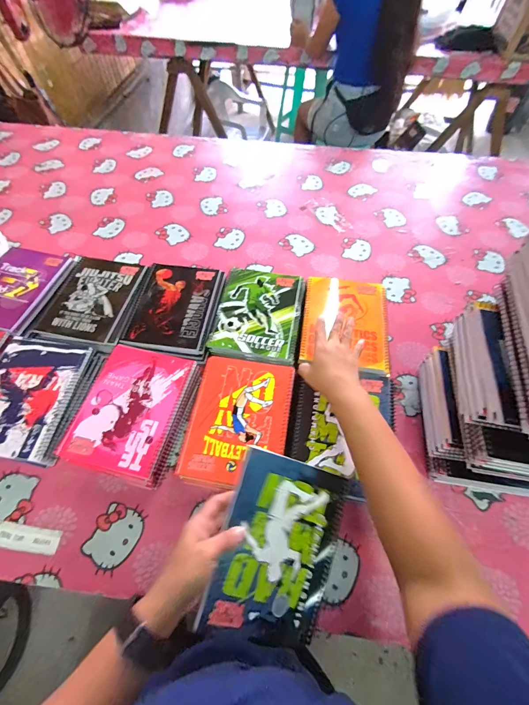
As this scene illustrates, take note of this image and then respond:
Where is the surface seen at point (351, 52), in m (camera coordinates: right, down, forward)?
(0.356, -1.223, 1.233)

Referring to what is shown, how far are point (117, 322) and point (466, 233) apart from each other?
34.54 inches

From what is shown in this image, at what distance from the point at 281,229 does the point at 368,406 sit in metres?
0.567

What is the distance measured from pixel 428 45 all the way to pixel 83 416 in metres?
2.185

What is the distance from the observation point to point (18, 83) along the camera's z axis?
4.226 feet

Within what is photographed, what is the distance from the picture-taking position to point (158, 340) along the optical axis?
55.4cm

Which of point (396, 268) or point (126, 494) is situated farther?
point (396, 268)

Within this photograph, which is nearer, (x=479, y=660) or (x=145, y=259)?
(x=479, y=660)

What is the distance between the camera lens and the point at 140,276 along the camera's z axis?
2.079 ft

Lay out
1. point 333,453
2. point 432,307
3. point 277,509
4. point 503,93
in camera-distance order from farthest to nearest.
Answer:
point 503,93 → point 432,307 → point 333,453 → point 277,509

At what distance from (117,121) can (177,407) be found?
241.6cm

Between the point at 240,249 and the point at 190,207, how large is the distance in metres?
0.221

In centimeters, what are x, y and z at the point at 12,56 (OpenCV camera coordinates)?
(-111.1, -130.5, 133.1)

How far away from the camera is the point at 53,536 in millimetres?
452

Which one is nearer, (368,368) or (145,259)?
(368,368)

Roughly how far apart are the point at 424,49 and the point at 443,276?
1577 mm

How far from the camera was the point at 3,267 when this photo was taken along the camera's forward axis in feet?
2.113

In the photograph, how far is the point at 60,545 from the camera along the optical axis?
447 mm

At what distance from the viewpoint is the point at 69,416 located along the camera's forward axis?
503 mm

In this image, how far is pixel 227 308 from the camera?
0.588 m

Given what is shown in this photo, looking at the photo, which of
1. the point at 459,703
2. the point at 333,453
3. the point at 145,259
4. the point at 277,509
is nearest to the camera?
the point at 459,703

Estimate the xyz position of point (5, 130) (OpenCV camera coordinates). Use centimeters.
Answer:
(-89.6, -76.8, 104.6)

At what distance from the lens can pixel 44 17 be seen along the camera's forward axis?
1.274 metres
